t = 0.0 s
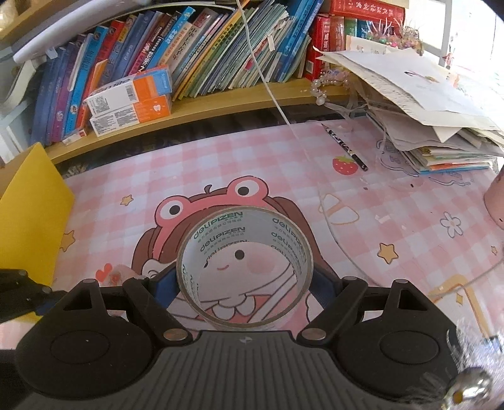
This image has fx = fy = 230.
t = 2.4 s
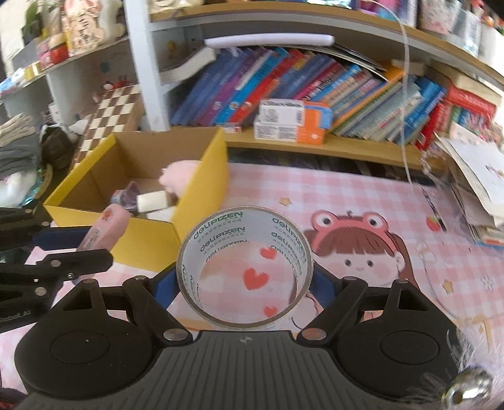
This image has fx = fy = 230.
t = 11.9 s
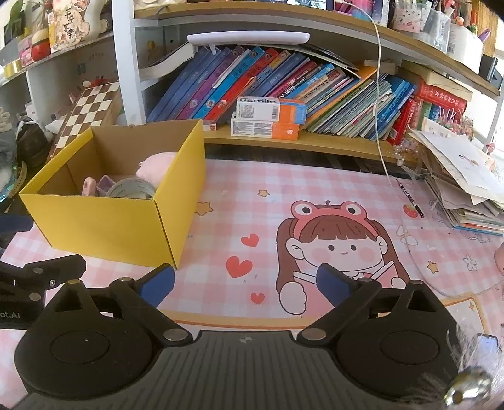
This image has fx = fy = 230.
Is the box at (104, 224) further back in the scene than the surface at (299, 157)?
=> no
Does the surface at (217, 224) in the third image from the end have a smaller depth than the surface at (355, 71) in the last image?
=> yes
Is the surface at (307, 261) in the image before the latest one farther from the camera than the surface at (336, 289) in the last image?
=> yes
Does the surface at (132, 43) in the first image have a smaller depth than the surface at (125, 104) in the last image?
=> yes
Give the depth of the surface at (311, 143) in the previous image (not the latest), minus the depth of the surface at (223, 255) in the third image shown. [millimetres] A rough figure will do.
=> 156 mm
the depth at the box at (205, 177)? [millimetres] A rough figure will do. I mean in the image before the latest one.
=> 312 mm
